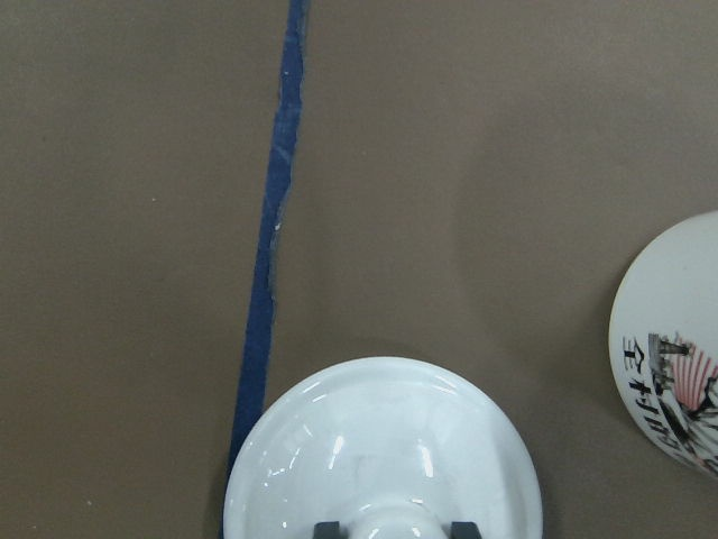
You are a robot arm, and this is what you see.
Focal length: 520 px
Question: Camera-to-point at (x=514, y=393) range? Don't use digits.
Answer: nineteen centimetres

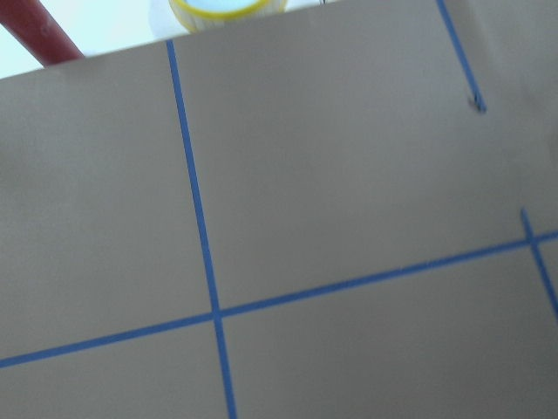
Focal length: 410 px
Question: Camera-to-point at (x=101, y=231) range? Don't use digits.
Answer: forty-nine centimetres

